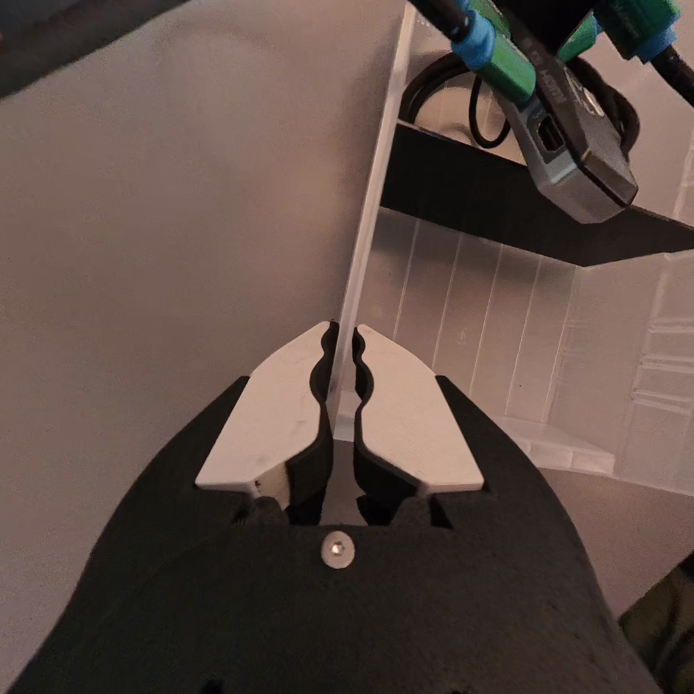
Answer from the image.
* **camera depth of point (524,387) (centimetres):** 23.3
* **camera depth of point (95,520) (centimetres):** 18.5
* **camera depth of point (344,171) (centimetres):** 19.9
